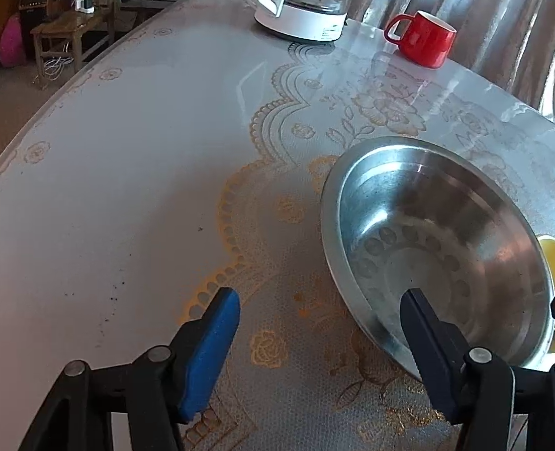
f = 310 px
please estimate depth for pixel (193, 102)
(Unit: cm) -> 25.4 centimeters
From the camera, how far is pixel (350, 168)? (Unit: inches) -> 6.5 inches
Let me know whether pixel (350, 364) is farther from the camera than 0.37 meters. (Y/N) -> N
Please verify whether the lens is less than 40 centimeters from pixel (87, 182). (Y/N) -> Y
